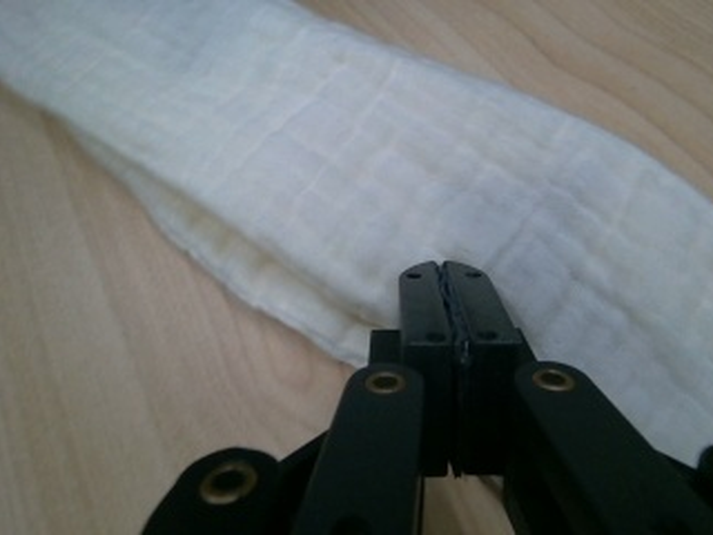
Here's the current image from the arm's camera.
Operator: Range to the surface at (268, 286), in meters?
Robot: 0.126 meters
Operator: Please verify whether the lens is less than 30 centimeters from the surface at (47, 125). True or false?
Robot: True
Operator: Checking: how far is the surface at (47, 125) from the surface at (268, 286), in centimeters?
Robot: 9.6 centimeters
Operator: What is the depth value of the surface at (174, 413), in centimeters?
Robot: 11.5 centimeters
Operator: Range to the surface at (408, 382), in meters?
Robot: 0.070 meters
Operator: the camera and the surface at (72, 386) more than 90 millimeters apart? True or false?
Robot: True
